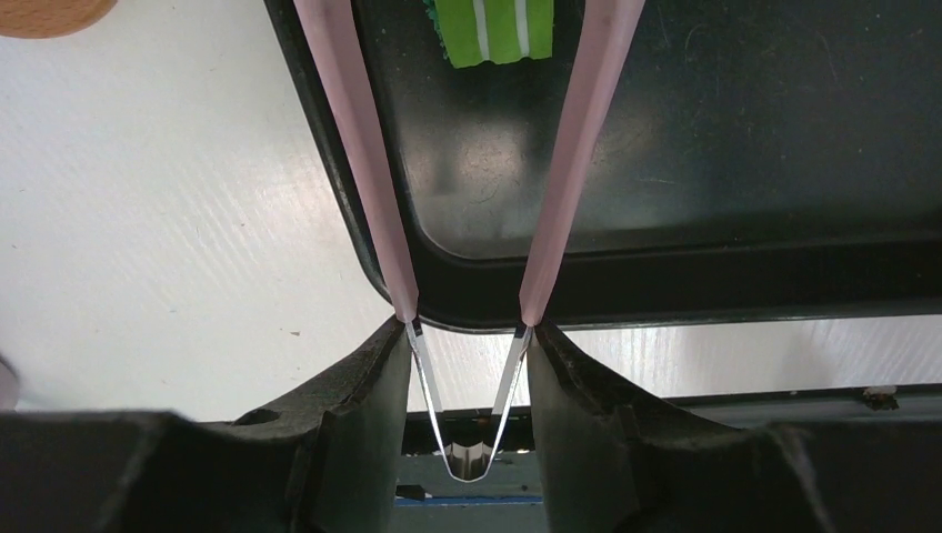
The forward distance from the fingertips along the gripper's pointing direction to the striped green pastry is 4 cm.
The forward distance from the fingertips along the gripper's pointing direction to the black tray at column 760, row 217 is 4 cm.
